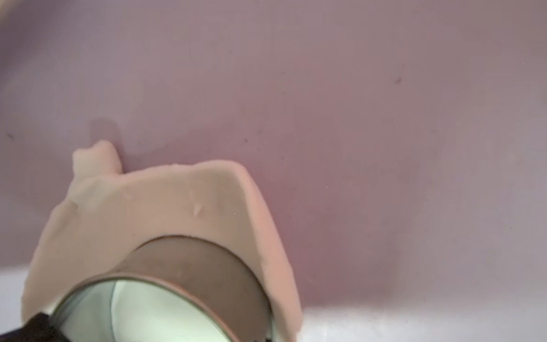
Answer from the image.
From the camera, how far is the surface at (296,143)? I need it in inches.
4.1 inches

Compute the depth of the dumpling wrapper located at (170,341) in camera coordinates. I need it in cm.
11.1 centimetres

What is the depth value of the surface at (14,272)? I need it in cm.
12.8 centimetres

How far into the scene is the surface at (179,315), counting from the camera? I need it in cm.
10.9 centimetres

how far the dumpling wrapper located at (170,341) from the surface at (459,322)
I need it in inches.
4.0 inches

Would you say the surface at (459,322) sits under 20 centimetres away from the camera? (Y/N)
Y

